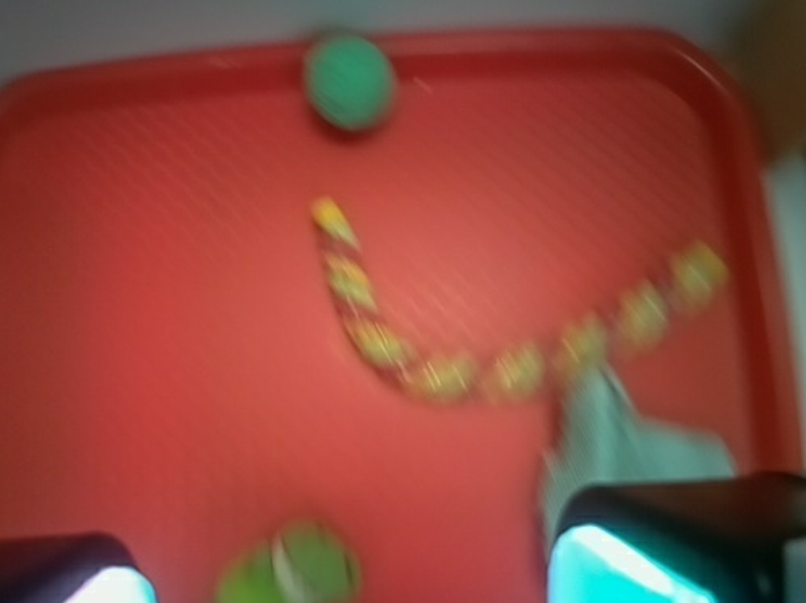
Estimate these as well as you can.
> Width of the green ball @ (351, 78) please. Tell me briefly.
Roughly 4.7 cm.
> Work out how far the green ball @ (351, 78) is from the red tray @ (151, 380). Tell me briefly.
Approximately 18.7 cm.
